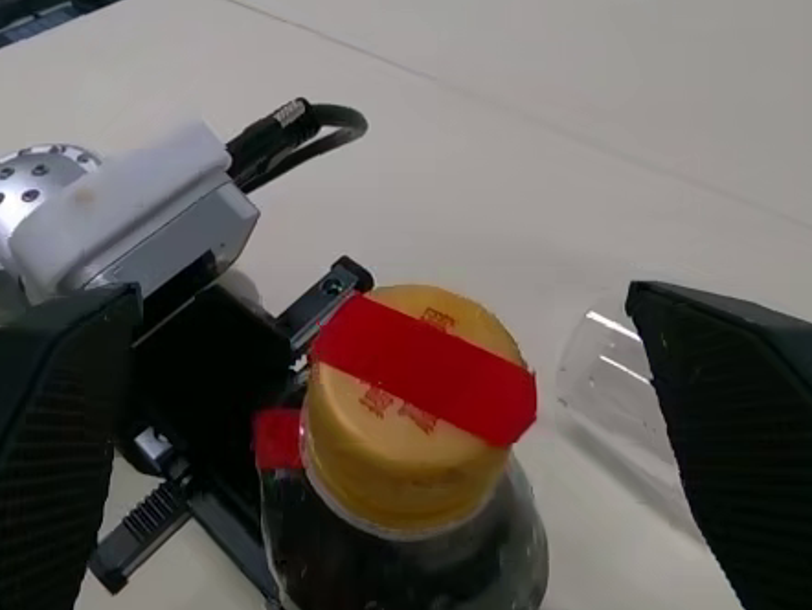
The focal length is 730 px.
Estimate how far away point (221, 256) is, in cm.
15.9
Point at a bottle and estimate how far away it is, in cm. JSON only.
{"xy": [406, 548], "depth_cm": 11.4}
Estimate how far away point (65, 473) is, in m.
0.073
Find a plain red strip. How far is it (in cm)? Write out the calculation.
Position in the image: (452, 379)
Endpoints: (328, 322), (533, 417)
Size in pixels = sqrt((533 - 328)**2 + (417 - 322)**2) = 226 px
Actual size ~ 3.1 cm
Depth = focal length * actual size / size in pixels = 730 * 3.1 / 226 = 10.0 cm
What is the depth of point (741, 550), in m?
0.077
